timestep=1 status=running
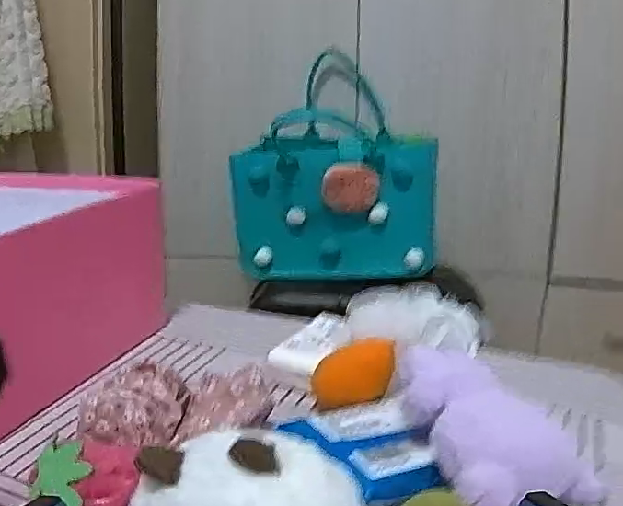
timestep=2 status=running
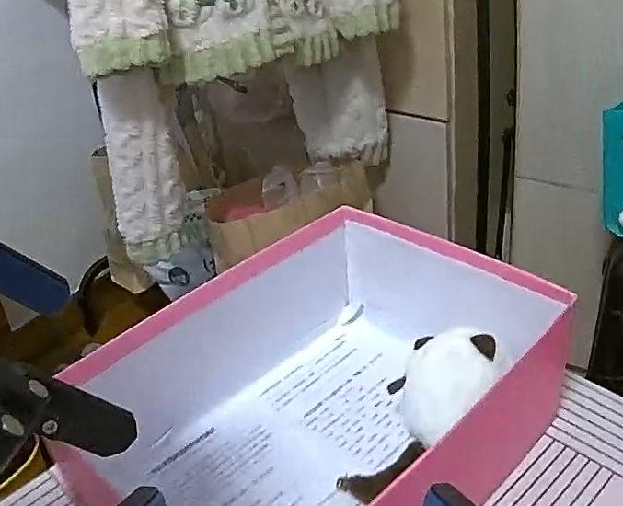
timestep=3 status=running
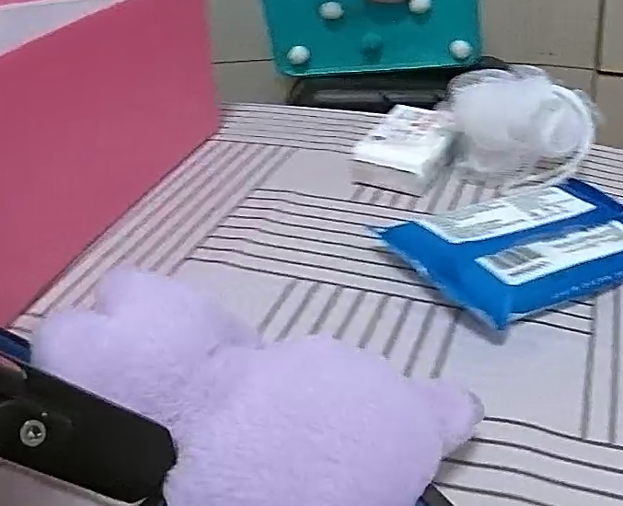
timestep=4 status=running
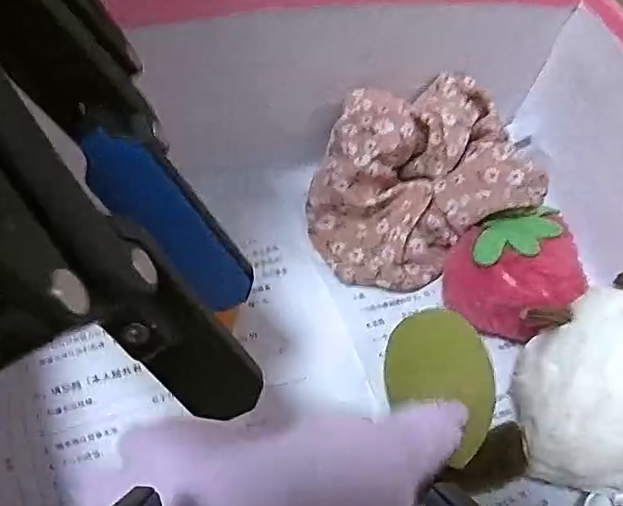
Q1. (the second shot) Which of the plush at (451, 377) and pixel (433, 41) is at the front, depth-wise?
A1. Comparing how far the plush at (451, 377) and pixel (433, 41) are from the camera, the nearer is the plush at (451, 377).

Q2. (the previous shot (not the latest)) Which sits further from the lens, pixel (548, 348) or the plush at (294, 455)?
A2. Of the plush at (294, 455) and pixel (548, 348), the more remote from the camera is pixel (548, 348).

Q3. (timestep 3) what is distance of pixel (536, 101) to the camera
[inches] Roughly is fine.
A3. Pixel (536, 101) is at a depth of 14 in.

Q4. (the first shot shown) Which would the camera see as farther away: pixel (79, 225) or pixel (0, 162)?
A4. Between pixel (79, 225) and pixel (0, 162), the object deeper in the scene is pixel (0, 162).

